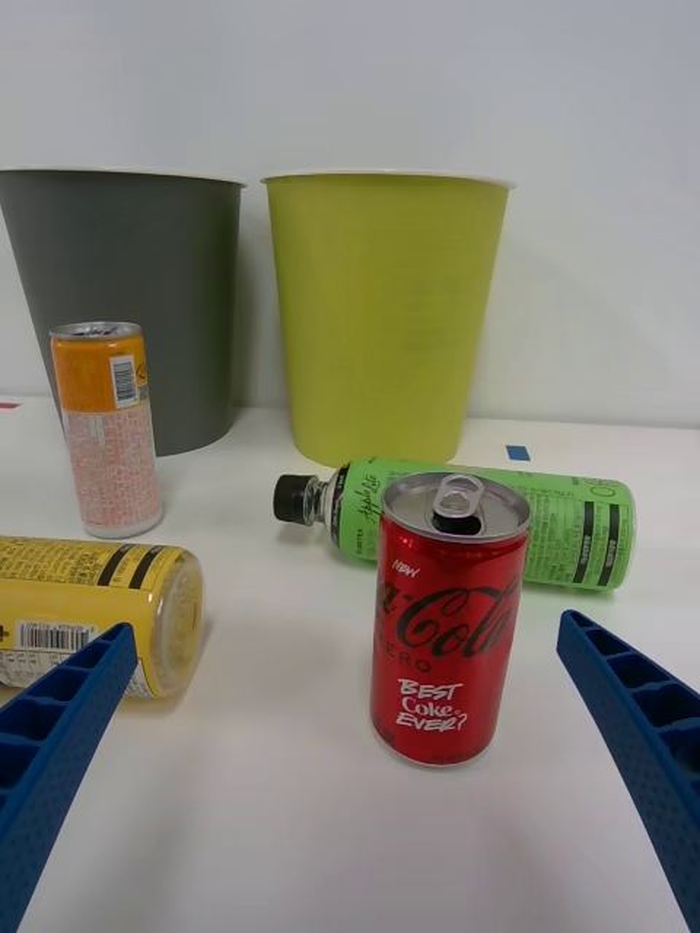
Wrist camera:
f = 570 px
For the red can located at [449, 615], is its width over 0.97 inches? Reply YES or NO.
YES.
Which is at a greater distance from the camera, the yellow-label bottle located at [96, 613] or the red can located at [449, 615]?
The yellow-label bottle.
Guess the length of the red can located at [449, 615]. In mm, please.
111 millimeters.
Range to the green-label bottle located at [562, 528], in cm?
31 centimeters.
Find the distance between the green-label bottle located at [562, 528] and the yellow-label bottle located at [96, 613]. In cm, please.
23 centimeters.
